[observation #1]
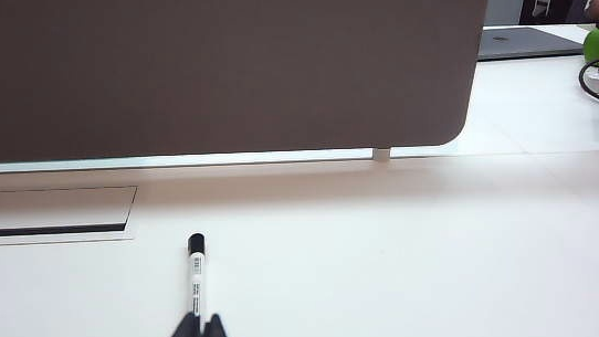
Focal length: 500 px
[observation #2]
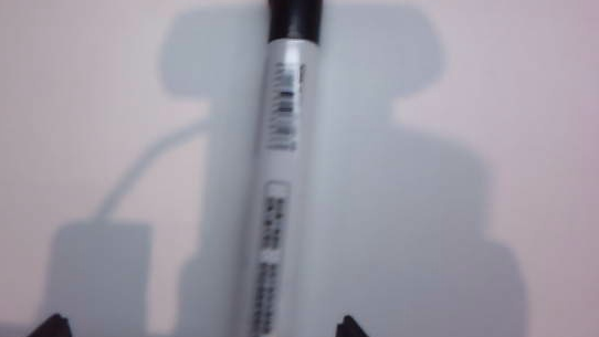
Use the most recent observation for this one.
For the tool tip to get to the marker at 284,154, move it 17 mm to the right, 9 mm up and 50 mm forward.
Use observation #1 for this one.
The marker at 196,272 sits 368 mm from the gripper's fingertips.
